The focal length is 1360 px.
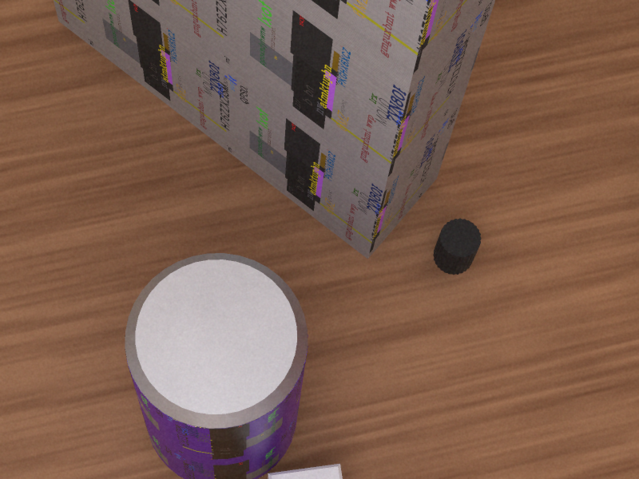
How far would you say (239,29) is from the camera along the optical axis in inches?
20.84

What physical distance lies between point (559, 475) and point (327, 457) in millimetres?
103

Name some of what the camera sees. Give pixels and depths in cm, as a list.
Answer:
- can (218,366): 48.5 cm

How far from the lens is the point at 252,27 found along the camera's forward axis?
52.0 centimetres

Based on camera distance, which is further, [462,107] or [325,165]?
[462,107]

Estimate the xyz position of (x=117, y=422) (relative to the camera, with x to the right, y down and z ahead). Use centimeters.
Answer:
(-8.9, 8.1, 59.9)

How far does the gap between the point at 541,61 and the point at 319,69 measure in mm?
200

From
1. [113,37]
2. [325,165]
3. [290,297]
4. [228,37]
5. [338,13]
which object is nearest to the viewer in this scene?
[338,13]

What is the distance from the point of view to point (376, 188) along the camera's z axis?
559 millimetres

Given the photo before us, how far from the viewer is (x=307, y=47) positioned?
0.501 meters

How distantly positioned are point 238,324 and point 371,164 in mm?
95

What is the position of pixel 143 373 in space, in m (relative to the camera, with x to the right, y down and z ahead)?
(-0.062, 0.047, 0.483)

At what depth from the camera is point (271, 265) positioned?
24.76 inches

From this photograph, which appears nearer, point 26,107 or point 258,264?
point 258,264

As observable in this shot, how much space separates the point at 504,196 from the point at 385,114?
0.162 m

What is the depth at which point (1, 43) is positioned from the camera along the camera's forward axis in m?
0.663

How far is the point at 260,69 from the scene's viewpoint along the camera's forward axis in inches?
21.49

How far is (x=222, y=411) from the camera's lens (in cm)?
47.9
